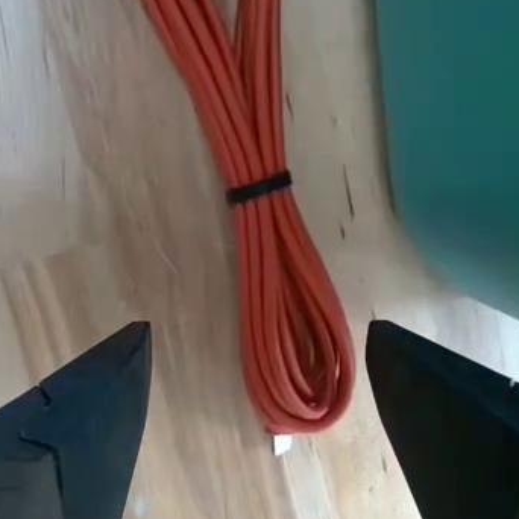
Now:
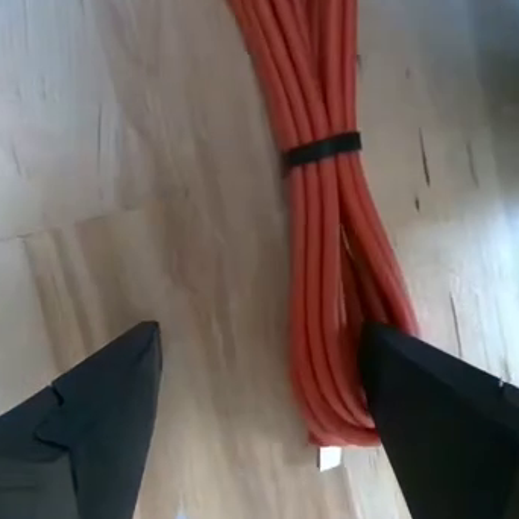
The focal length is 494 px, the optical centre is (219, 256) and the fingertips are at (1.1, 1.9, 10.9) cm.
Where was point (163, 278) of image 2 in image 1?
[121, 303]
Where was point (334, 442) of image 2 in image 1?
[284, 431]
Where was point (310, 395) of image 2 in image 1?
[260, 392]
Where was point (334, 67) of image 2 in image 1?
[264, 118]
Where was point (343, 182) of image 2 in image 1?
[278, 216]
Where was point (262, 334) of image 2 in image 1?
[209, 344]
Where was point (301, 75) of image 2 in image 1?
[237, 125]
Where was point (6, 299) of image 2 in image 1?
out of view
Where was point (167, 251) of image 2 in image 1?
[125, 279]
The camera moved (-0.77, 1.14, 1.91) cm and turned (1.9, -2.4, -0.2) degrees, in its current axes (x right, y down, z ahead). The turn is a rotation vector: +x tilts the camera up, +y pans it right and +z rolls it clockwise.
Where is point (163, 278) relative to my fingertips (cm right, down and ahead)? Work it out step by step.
In image 1: (121, 303)
Lens distortion: small
Corrected for the turn = (121, 303) rotated by (-1.9, 2.4, 0.2) degrees = (142, 319)
Parallax in y = 319 - 278 = 41 px
Pixels from centre = 319 - 256 = 63 px
Depth = (focal length * move down - pixels from centre * move ahead) / parallax = (494 * 1.14 - 63 * 1.91) / 41 = (563.16 - 120.33) / 41 = 442.83 / 41 = 10.8 cm
Right of the camera = (x - centre x) * depth / focal length = (163 - 219) * 10.8 / 494 = -1.2 cm
Down from the camera = (y - centre y) * depth / focal length = (278 - 256) * 10.8 / 494 = 0.5 cm
From the fingertips = (right, down, depth) - fingertips = (-1.2, 0.5, 10.8) - (1.1, 1.9, 10.9) = (-2.3, -1.4, -0.1) cm
Is that point where the fingertips would close? maybe
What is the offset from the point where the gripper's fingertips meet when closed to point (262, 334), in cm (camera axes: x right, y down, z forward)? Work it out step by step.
In image 1: (209, 344)
Lens distortion: small
Corrected for the turn = (209, 344) rotated by (-1.9, 2.4, 0.2) degrees = (229, 361)
Parallax in x = 229 - 262 = -33 px
Pixels from centre = 229 - 219 = 10 px
Depth = (focal length * move right - pixels from centre * move ahead) / parallax = (494 * (-0.77) - 10 * 1.91) / (-33) = (-380.38 - 19.1) / (-33) = -399.48 / (-33) = 12.1 cm
Right of the camera = (x - centre x) * depth / focal length = (262 - 219) * 12.1 / 494 = 1.1 cm
Down from the camera = (y - centre y) * depth / focal length = (334 - 256) * 12.1 / 494 = 1.9 cm
From the fingertips = (right, down, depth) - fingertips = (1.1, 1.9, 12.1) - (1.1, 1.9, 10.9) = (0.0, 0.0, 1.2) cm
Is that point where the fingertips would close? maybe
